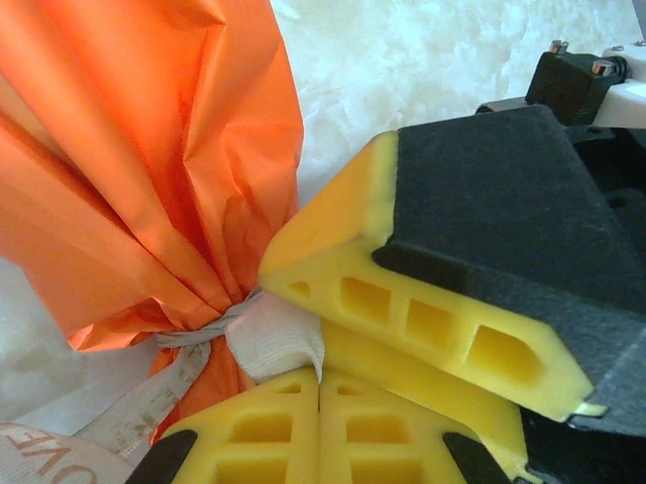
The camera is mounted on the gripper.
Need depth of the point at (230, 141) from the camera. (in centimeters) 13.1 centimeters
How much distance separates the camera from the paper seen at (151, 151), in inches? 4.4 inches
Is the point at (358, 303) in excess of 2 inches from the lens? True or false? true
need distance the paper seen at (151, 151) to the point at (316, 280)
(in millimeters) 70 millimeters
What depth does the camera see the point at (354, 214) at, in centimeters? 6.6 centimeters
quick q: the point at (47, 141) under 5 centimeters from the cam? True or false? false
